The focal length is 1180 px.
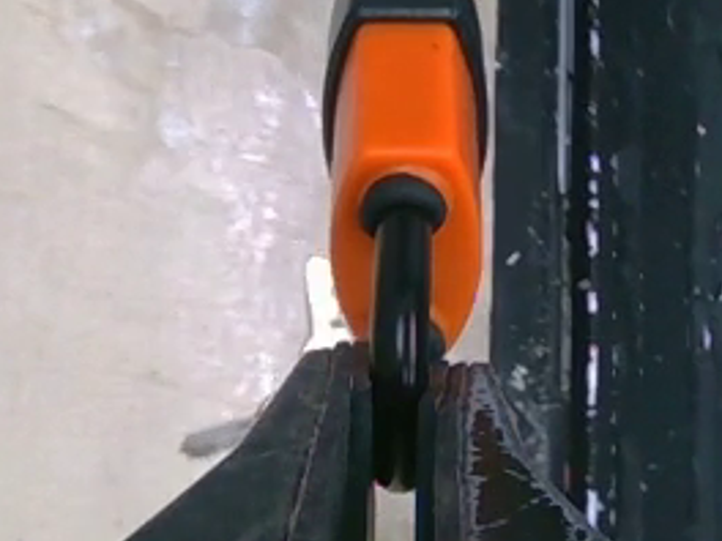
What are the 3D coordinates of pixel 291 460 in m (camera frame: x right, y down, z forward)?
(-0.006, 0.017, 0.106)

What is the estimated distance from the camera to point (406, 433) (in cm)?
12.1

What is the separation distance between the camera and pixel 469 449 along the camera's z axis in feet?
0.36

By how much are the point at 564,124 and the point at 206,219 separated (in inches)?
5.15

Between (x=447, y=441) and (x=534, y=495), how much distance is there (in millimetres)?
15

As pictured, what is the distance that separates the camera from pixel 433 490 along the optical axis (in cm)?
10.0

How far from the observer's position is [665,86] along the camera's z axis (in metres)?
0.41

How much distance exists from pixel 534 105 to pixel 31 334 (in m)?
0.18

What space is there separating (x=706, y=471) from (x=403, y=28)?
28.2cm

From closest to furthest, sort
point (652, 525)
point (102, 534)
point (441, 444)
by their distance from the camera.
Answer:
point (441, 444) < point (102, 534) < point (652, 525)

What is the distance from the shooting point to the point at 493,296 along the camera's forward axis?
37.3 cm

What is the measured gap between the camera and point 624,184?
39.6 cm

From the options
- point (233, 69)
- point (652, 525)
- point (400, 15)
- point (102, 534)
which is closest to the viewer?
point (400, 15)

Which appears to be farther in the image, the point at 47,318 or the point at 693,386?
the point at 693,386

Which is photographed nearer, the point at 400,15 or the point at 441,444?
the point at 441,444

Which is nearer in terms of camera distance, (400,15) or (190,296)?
(400,15)

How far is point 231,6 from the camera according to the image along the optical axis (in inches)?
13.65

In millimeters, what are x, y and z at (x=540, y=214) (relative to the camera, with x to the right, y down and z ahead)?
(59, -19, 384)

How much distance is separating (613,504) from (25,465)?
18.0 cm

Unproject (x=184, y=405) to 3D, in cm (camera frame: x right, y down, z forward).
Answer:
(-4.6, 3.6, 32.7)

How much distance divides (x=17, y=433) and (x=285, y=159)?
0.345 ft

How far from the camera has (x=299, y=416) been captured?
0.387 feet

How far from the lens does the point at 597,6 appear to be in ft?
1.32
